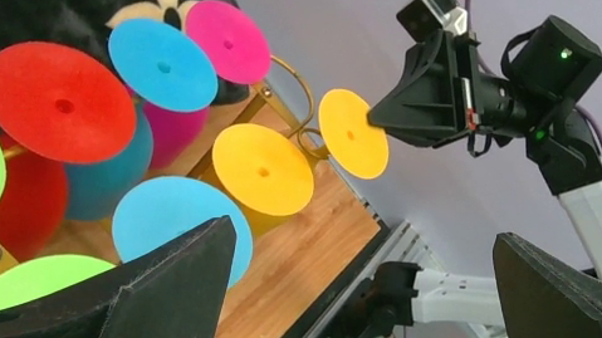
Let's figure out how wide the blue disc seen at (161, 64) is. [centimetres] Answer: Around 7.5 centimetres, I'd say.
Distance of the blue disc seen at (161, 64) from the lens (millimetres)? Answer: Around 330 millimetres.
